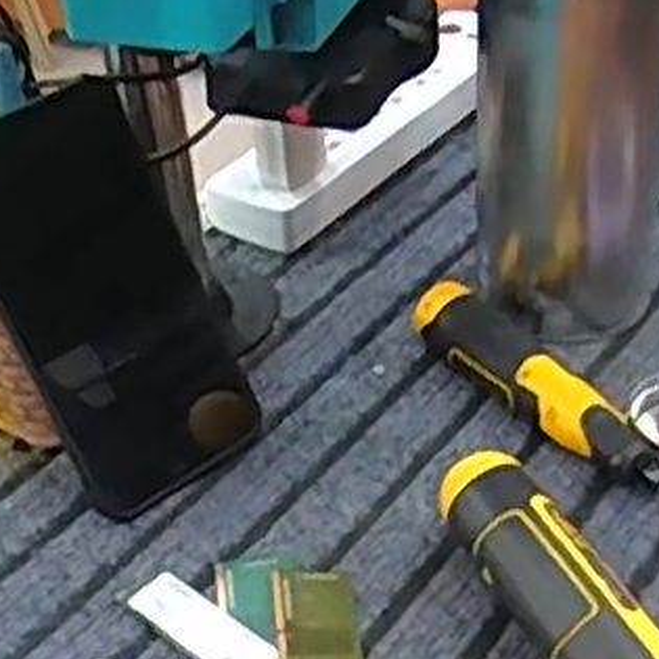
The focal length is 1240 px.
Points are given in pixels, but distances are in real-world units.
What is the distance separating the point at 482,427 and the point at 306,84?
6.45 inches

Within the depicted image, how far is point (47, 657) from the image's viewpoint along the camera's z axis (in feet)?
1.480

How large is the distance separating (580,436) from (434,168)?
0.270 metres

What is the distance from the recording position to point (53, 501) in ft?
1.699

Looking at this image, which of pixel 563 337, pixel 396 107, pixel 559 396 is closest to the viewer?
pixel 559 396

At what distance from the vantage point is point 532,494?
44.7 centimetres

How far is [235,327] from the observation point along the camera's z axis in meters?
0.611

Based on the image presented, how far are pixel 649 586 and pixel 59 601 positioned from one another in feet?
0.735

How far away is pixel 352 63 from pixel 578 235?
0.137 meters

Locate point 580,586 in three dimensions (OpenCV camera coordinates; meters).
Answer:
(0.084, 0.086, 0.411)

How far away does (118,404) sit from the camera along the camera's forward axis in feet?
1.761

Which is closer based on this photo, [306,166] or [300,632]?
[300,632]

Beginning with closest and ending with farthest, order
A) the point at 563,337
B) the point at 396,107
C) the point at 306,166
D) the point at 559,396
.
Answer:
the point at 559,396
the point at 563,337
the point at 306,166
the point at 396,107

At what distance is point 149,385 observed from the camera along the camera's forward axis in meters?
0.535

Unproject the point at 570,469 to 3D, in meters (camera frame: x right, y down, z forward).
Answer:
(0.100, 0.058, 0.510)

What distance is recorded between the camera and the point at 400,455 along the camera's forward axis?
52.6 cm

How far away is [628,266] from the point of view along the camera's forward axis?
1.913ft

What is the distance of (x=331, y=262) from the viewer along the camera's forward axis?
2.154ft

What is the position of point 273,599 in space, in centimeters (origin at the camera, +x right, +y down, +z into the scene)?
(-2.1, 10.0, 45.8)

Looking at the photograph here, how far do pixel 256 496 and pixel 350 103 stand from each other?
0.167 m

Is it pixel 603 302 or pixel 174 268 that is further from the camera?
pixel 603 302

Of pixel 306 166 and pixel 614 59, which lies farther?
pixel 306 166

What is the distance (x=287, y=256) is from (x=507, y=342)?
152 mm
